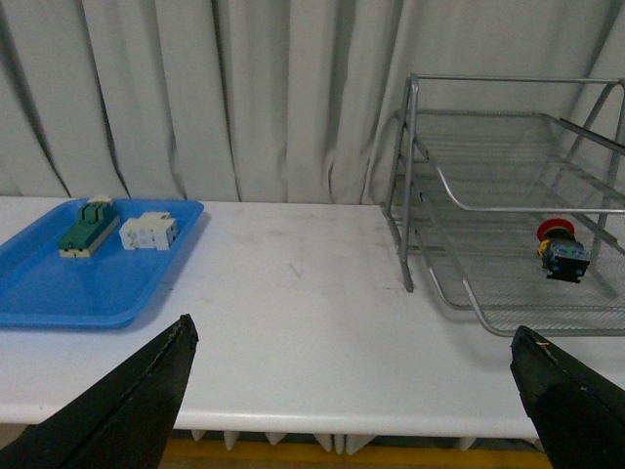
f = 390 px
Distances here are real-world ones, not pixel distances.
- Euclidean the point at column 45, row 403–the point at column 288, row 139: 50.1 centimeters.
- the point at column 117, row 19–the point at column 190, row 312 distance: 45.0 centimeters.
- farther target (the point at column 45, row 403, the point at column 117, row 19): The point at column 117, row 19.
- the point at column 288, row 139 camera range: 67.9 centimeters.
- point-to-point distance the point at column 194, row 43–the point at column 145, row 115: 15.2 centimeters.
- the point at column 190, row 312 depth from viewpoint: 49.6 centimeters.
